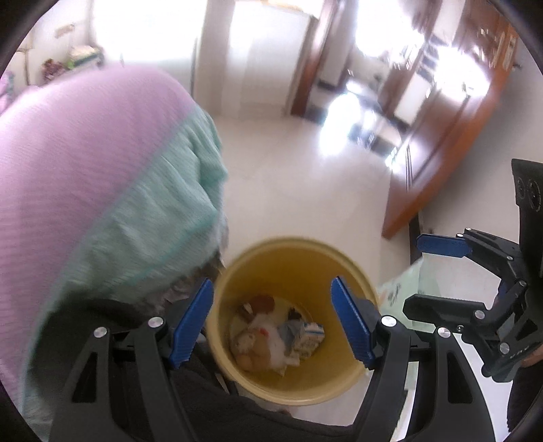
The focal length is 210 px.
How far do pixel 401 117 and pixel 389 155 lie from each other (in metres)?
1.32

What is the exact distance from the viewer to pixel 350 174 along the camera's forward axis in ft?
3.35

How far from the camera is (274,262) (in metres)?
0.41

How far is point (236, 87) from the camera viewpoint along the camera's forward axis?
37.62 inches

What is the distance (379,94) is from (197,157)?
3.09 m

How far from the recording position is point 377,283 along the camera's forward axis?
0.68 metres

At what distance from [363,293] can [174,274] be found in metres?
0.32

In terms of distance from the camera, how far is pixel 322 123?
1.35 m

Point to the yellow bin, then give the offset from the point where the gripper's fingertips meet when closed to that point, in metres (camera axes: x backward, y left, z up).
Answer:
(291, 381), offset (-0.228, -0.041, -0.294)

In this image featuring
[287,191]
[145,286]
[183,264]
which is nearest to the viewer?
[145,286]

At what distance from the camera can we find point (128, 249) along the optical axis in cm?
14.0

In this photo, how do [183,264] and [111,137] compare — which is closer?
[111,137]

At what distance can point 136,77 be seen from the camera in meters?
0.12

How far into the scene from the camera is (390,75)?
6.151 feet

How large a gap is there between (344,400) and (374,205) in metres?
0.83

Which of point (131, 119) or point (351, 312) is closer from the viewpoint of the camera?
point (351, 312)

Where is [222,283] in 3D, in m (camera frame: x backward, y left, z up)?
(-0.305, 0.076, -0.084)

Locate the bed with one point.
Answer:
[84,163]

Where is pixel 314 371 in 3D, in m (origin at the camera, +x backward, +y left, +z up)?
(-0.366, -0.090, -0.308)
